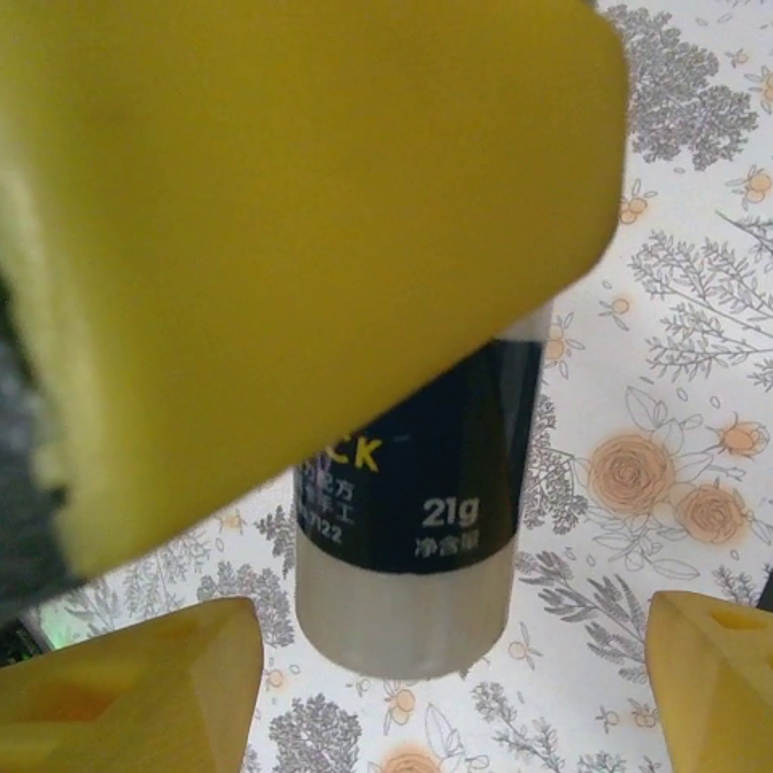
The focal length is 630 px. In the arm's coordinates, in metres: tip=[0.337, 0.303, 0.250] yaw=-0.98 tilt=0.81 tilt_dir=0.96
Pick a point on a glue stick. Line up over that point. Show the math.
Glue stick: at (406, 508)
Going straight down, the gripper lands at: (453, 625)
Offset right in the image ≈ 0.012 m (as if seen from straight overhead; perspective puts the point's pixel left of the landing spot)
Offset up in the image ≈ 0.012 m
Image right, in the arm's axes = (cos(yaw), sin(yaw)) = (cos(-0.98), sin(-0.98)) = (0.557, -0.830)
Image up, in the arm's axes = (-sin(yaw), cos(yaw)) = (0.830, 0.557)
Move = offset right · image right + offset up · image up = 0.012 · (0.557, -0.830) + 0.012 · (0.830, 0.557) = (0.017, -0.003) m
New position = tip + move = (0.337, 0.303) + (0.017, -0.003) = (0.354, 0.300) m
Distance to move = √(0.017² + (-0.003)²) = 0.017 m
Lined up before the move (within 0.02 m)? 0.017 < 0.02, so yes
